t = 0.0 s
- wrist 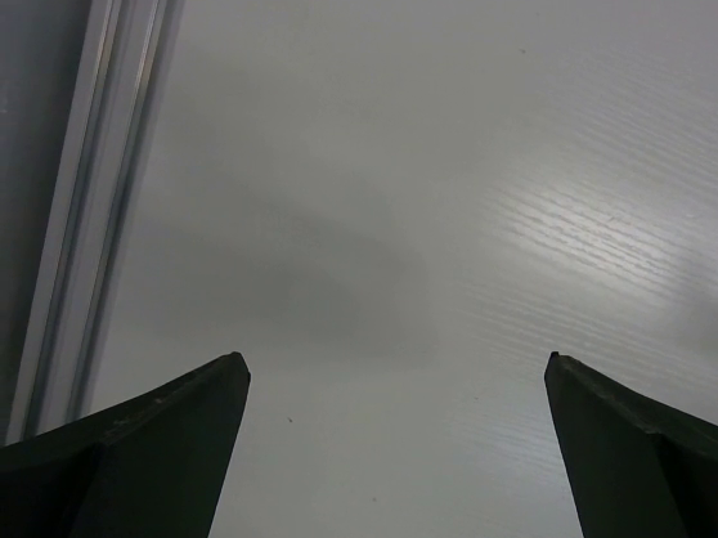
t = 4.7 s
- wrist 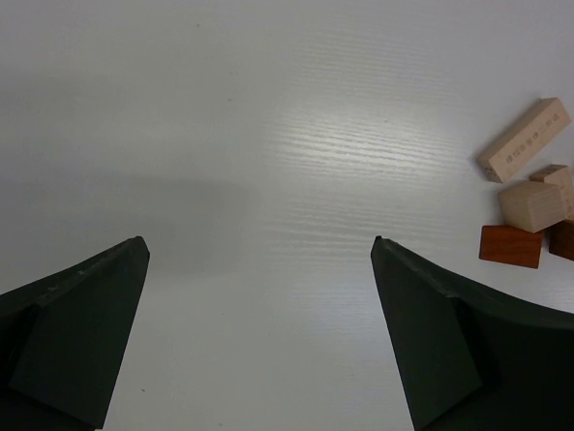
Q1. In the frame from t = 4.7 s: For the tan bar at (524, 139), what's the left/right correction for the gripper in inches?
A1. 8.0 inches right.

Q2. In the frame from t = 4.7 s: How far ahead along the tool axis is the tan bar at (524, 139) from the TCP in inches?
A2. It's 5.5 inches.

